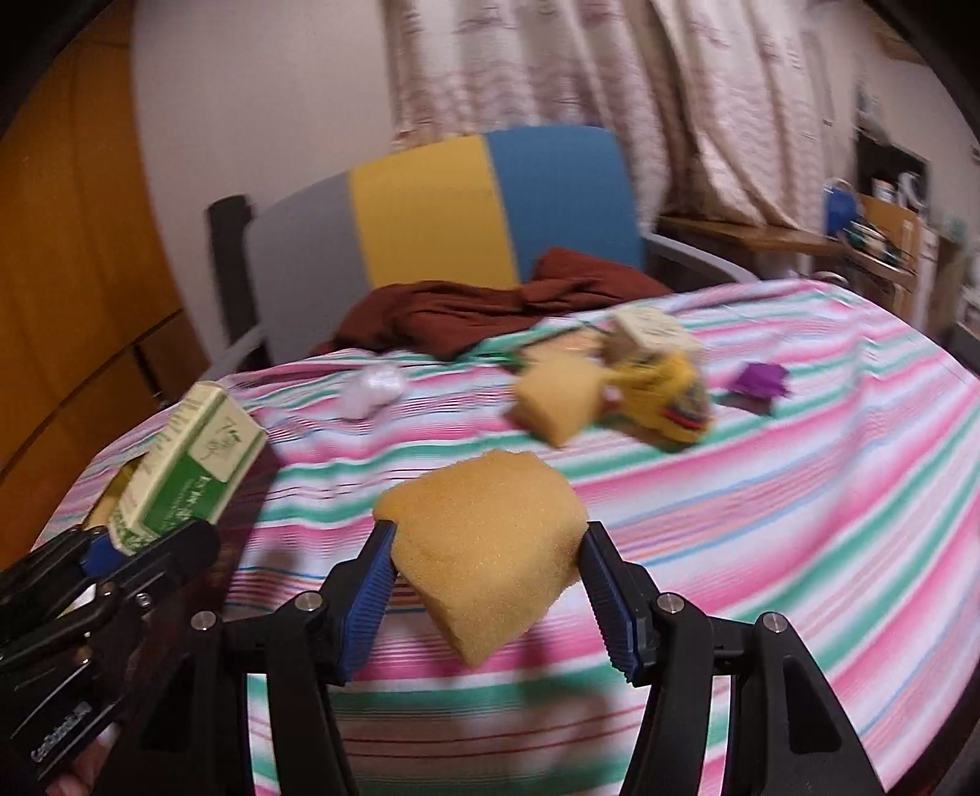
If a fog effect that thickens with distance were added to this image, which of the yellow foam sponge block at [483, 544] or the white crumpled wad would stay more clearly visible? The yellow foam sponge block.
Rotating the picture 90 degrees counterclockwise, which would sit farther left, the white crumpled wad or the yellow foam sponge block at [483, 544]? The white crumpled wad.
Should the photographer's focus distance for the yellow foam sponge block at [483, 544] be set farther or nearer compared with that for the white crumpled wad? Nearer.
